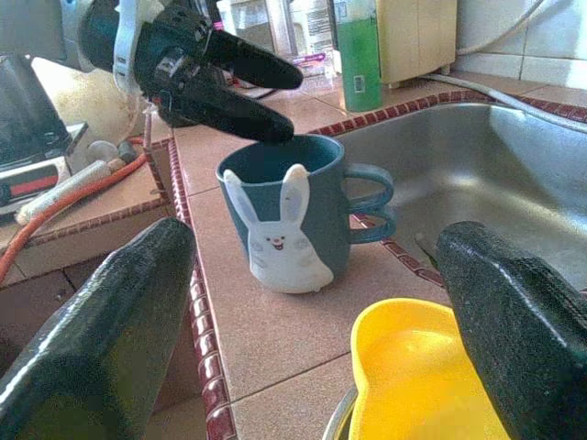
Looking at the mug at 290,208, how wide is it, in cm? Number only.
10.0
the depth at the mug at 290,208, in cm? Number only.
20.6
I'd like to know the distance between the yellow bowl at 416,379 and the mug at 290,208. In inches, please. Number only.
4.1
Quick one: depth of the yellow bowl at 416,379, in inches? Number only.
5.6
